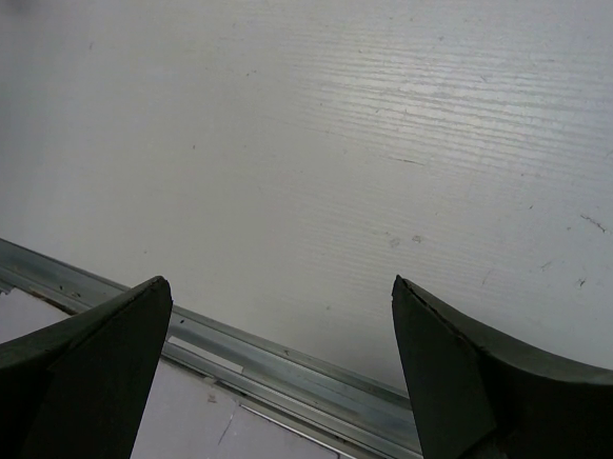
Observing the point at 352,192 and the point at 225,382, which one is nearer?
the point at 352,192

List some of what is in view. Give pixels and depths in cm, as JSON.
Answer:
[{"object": "silver metal rail", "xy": [278, 372], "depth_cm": 32.1}]

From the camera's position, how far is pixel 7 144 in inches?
16.13

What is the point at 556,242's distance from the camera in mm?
252

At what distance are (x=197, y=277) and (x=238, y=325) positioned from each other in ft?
0.174

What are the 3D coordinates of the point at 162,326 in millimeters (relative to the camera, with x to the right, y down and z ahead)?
(-49, 33, 140)

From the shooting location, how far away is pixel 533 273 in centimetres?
25.7

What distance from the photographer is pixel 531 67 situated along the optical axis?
253 mm

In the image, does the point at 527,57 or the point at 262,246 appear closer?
the point at 527,57

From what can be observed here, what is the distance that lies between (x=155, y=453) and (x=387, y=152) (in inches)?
12.75

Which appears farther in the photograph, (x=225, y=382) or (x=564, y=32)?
(x=225, y=382)

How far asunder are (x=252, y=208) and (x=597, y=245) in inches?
9.01

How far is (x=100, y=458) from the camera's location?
0.310 ft

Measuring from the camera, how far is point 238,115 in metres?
0.320

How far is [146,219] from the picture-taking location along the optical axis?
0.355 meters

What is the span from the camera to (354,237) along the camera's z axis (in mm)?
294

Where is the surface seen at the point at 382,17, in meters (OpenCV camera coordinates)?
(0.051, -0.143, 0.281)

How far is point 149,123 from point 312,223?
0.554 feet
